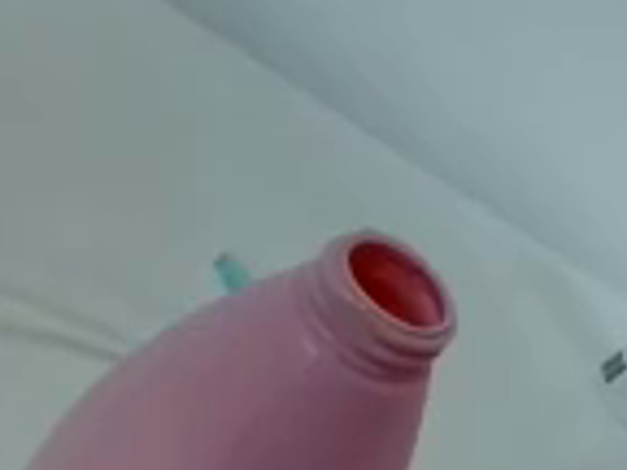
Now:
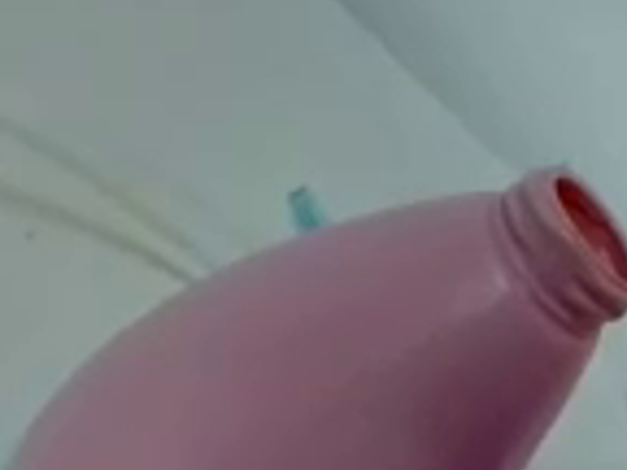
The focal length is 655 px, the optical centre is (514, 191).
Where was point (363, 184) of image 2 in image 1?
[289, 237]
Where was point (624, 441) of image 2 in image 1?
[599, 425]
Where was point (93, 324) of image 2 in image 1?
[48, 422]
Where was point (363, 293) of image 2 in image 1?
[210, 375]
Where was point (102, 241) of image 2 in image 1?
[45, 344]
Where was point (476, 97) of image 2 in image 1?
[406, 125]
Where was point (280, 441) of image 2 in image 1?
out of view
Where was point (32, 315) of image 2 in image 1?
out of view
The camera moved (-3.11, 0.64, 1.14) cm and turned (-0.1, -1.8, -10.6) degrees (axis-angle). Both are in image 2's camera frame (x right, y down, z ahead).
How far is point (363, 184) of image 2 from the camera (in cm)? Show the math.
Match in image 1: (289, 237)
Lens distortion: too large to triangulate
Depth ≈ 34.6 cm
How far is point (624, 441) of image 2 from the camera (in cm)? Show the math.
Match in image 1: (599, 425)
Lens distortion: too large to triangulate
Depth ≈ 40.3 cm
